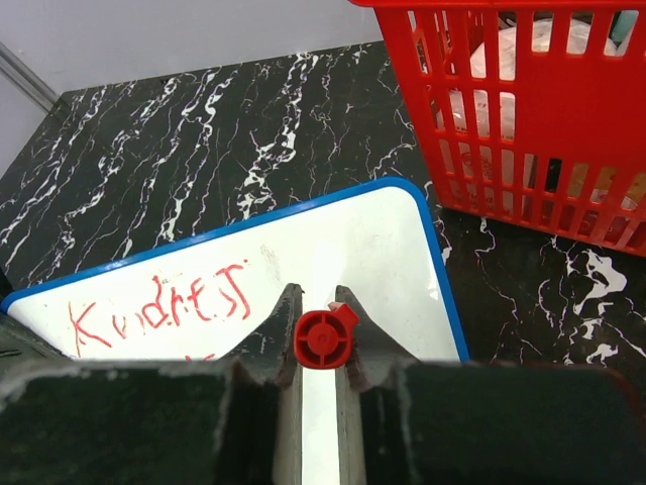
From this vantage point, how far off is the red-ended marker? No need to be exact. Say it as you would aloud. Nine centimetres
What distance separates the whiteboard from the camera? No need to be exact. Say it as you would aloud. Twenty-five centimetres
